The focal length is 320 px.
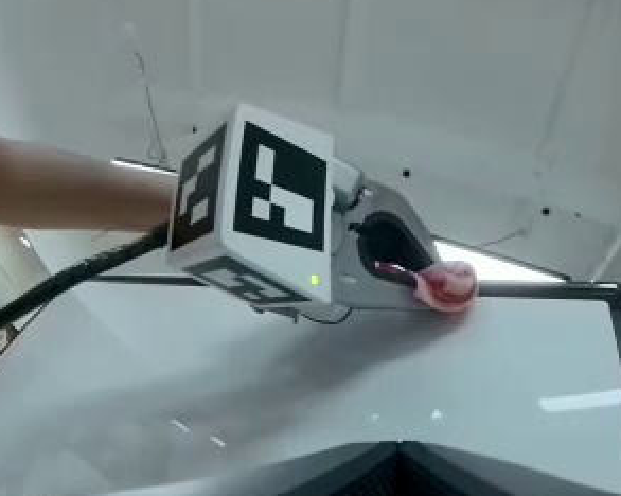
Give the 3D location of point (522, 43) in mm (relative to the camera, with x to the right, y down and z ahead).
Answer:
(1145, -1256, 1465)

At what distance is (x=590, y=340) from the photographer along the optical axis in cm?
16.2

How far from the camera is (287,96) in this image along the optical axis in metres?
2.45

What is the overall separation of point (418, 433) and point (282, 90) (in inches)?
103.86

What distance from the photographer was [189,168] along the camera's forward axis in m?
0.17

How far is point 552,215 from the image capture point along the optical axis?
1.83 meters

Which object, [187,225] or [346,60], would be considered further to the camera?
[346,60]

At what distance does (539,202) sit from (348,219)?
2.24m

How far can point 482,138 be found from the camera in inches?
74.49

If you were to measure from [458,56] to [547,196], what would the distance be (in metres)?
1.09

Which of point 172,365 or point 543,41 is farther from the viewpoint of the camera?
point 543,41

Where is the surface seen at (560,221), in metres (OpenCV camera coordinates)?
(1.727, -0.236, 1.814)

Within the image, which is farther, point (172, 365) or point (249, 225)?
point (172, 365)

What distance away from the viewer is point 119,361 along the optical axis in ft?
1.30

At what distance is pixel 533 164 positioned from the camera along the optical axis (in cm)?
174.9

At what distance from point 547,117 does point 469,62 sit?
0.60m

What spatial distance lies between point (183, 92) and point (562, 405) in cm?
343.3

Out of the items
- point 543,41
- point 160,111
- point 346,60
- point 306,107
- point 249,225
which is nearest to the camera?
point 249,225

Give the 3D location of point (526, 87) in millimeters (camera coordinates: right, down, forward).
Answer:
(1241, -1029, 1576)

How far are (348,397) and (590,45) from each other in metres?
2.23

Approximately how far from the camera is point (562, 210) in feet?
5.77

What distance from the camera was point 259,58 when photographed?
2.38 m

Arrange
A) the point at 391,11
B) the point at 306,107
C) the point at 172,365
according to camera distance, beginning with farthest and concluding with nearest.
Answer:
the point at 306,107 > the point at 391,11 > the point at 172,365
